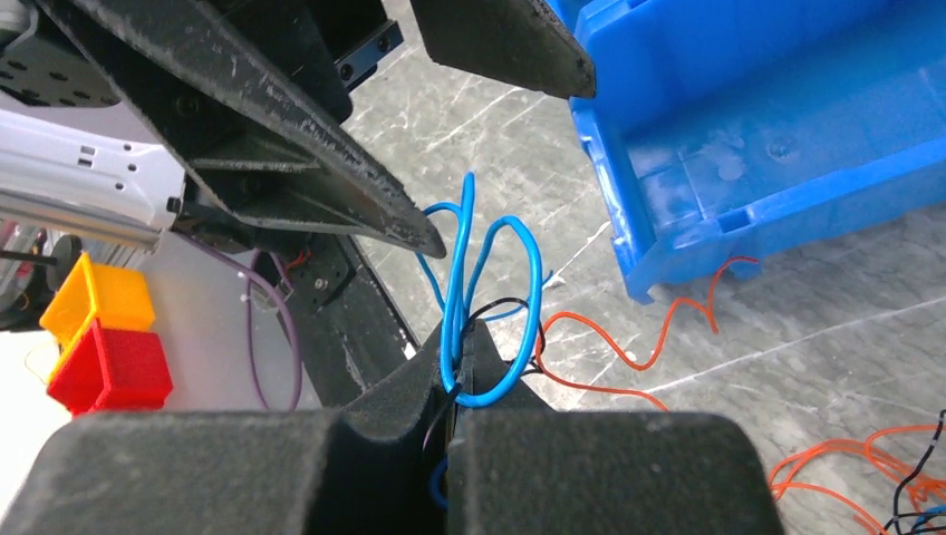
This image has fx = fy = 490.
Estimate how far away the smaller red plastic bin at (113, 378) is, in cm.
60.7
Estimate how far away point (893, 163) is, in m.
0.191
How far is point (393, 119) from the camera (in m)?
0.523
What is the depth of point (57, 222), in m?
0.639
